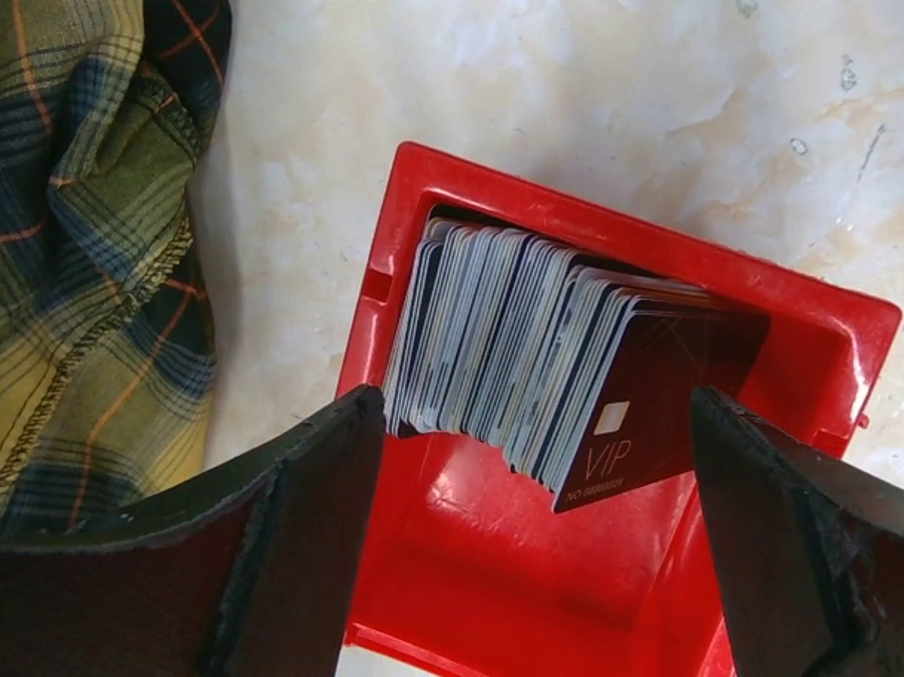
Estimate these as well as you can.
Operator: what's the side-to-side gap from the fingers to the cloth at 58,91
(Unit: mm) Positive means right.
Robot: -132
Operator: depth from camera for the cloth at 58,91
(Unit: mm)
Robot: 175
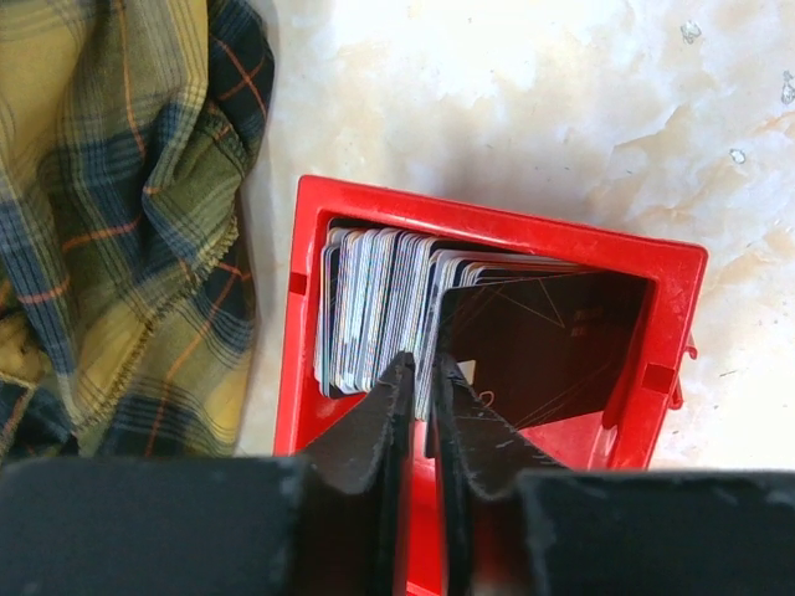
Operator: what's the side-to-side gap from the fingers to the cloth at 76,106
(Unit: mm) Count right as positive.
Robot: -133
Operator: depth from camera for the cloth at 76,106
(Unit: mm)
Robot: 203
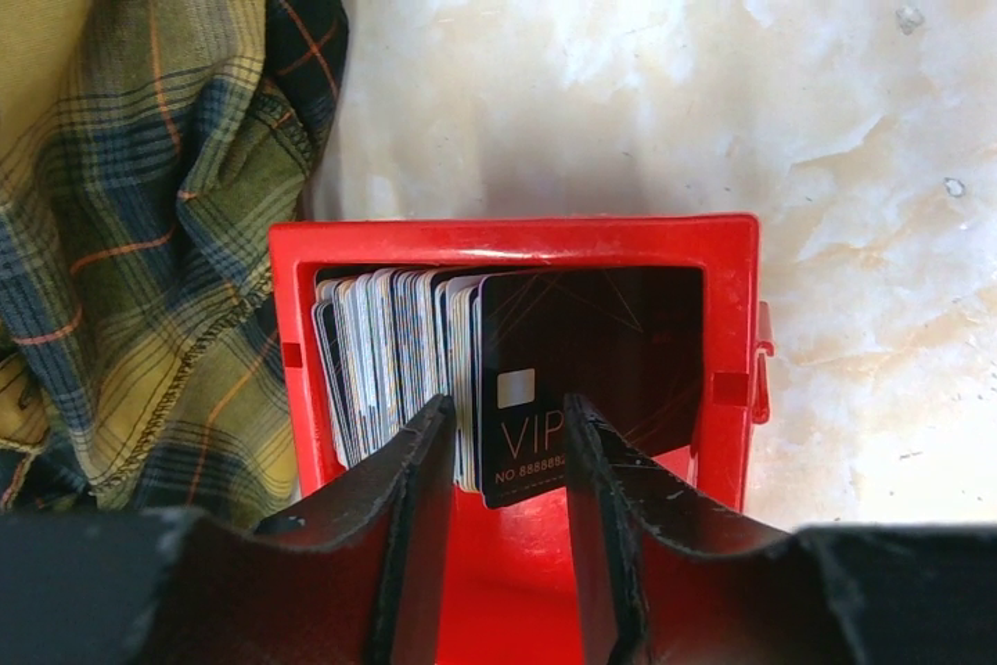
Operator: what's the side-to-side gap from the fingers to the cloth at 125,125
(Unit: mm) Count right as positive.
Robot: -112
Operator: depth from camera for the cloth at 125,125
(Unit: mm)
Robot: 173
